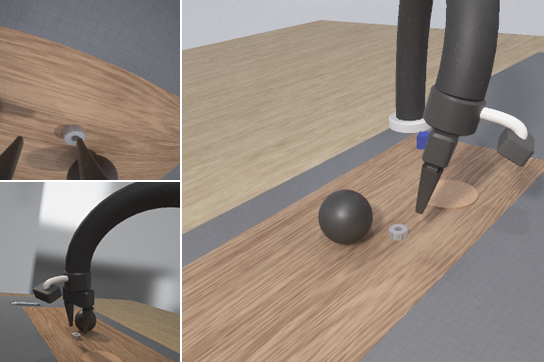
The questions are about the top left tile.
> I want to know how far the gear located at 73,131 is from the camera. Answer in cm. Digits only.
15.6
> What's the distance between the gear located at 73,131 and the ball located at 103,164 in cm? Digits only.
5.9
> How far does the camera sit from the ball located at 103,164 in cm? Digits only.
16.7
